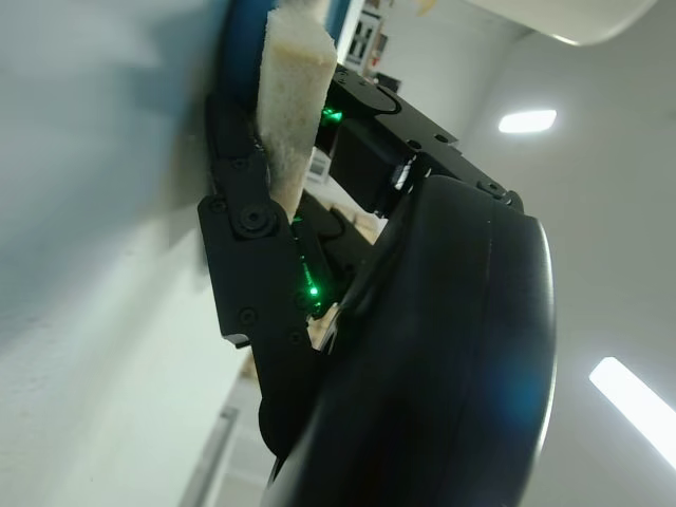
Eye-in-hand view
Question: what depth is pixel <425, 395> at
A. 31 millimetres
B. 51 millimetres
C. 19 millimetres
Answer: B

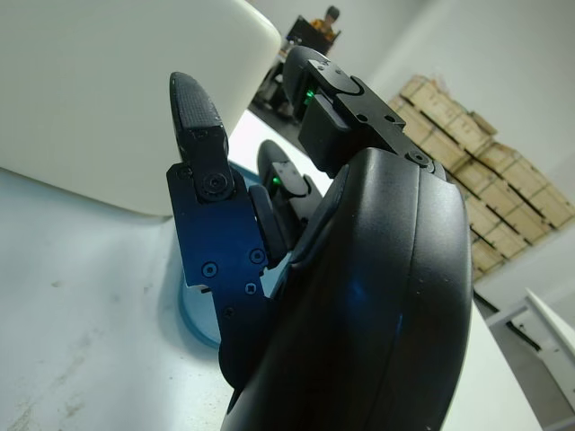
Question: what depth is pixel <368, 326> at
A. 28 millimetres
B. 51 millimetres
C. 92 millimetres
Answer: B

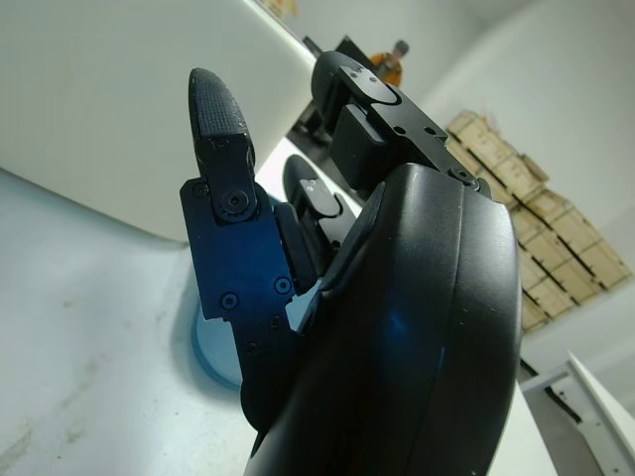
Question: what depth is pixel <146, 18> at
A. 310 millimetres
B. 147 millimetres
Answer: B

